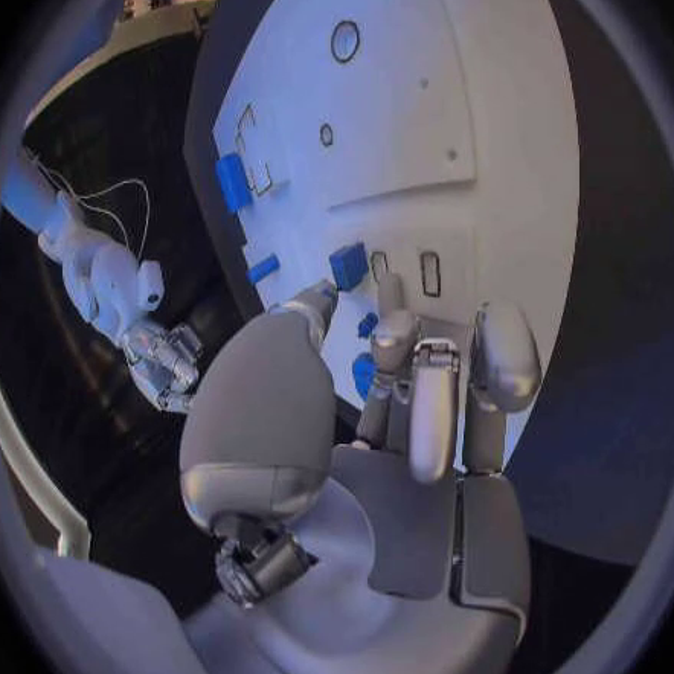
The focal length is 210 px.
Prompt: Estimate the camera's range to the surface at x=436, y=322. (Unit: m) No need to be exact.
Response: About 0.13 meters

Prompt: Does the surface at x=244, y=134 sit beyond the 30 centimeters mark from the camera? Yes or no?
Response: No

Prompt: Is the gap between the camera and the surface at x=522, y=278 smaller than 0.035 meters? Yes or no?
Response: No

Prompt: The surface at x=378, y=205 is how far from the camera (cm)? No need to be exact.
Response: About 12 centimeters

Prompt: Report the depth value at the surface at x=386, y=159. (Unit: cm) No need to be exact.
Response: About 10 centimeters

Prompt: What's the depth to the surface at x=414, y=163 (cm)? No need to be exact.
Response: About 9 centimeters

